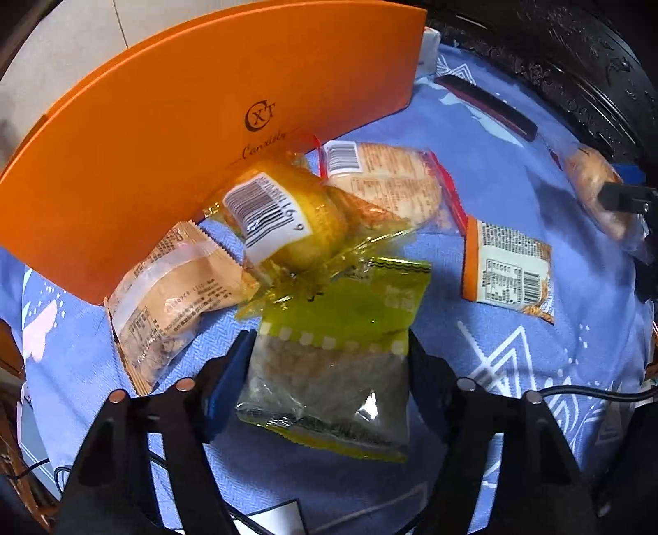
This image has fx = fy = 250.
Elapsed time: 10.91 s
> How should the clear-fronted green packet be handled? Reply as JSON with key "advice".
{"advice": "Grip it gently so the plastic doesn't tear and the contents aren't crushed."}
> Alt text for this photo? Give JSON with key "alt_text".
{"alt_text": "Packaged snacks on a blue patterned cloth beside a curved orange object, with black gripper jaws in the foreground."}
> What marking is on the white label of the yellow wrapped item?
A black barcode
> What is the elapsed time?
10.91 s
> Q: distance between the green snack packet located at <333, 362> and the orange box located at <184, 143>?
5 inches
